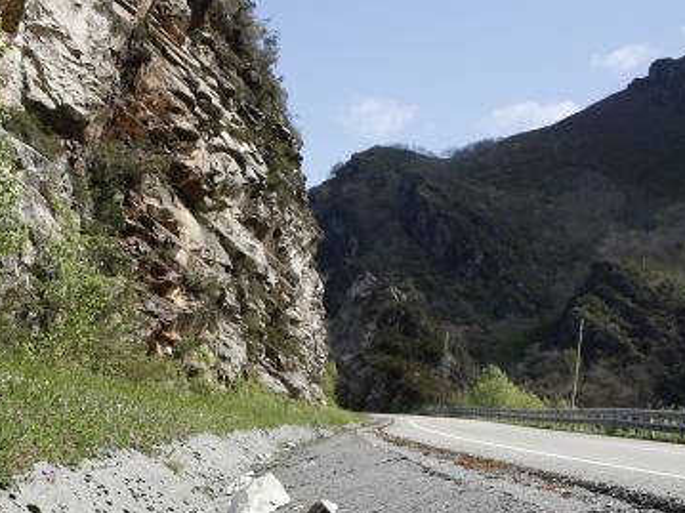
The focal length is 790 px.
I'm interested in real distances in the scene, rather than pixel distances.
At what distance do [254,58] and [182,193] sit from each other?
43.9 ft

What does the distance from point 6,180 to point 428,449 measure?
8.74 m

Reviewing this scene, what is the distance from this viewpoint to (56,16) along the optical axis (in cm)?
2191

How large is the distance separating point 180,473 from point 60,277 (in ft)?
26.1

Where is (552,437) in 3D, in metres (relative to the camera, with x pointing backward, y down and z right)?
(-19.81, 4.67, 5.38)

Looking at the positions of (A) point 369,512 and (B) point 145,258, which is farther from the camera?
(B) point 145,258

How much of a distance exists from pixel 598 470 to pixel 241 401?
52.5 ft

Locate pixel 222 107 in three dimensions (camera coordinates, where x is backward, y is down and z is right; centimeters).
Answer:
(-3256, -577, -476)

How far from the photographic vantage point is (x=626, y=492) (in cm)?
637

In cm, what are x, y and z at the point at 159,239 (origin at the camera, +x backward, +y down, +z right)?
(-2586, -46, -588)

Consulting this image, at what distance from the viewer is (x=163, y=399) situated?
15.2 metres

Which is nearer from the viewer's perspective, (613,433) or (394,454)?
(394,454)

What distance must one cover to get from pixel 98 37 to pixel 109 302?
30.6ft

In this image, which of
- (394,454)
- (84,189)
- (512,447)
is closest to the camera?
(394,454)

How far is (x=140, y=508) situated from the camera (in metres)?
7.15

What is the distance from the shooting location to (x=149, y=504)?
24.6 feet

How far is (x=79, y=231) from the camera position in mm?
18834

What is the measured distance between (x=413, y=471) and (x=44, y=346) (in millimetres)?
8004

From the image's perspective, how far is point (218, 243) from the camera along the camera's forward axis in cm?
3052

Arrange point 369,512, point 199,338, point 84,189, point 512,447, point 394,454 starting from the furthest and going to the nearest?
point 199,338 > point 84,189 > point 512,447 > point 394,454 > point 369,512

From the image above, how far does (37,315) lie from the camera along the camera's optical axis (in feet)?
51.0

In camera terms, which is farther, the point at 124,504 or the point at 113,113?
the point at 113,113

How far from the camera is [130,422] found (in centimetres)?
1010
